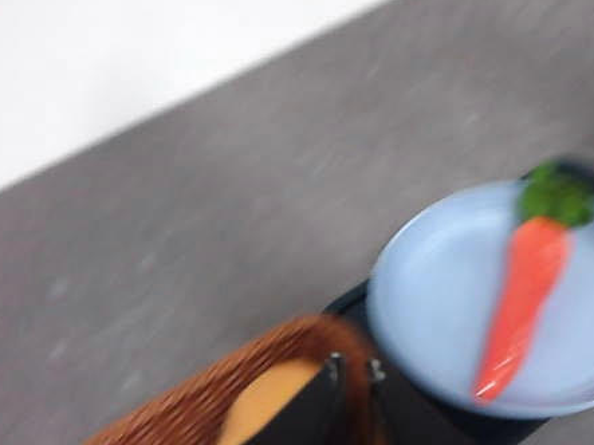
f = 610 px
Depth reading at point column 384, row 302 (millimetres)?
434

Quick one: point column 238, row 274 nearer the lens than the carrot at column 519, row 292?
no

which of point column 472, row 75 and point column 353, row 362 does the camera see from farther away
point column 472, row 75

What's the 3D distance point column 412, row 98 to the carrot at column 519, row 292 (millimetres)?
297

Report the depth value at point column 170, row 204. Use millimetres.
620

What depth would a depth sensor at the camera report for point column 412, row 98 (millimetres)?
643

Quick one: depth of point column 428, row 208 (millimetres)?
481

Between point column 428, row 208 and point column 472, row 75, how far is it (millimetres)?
233

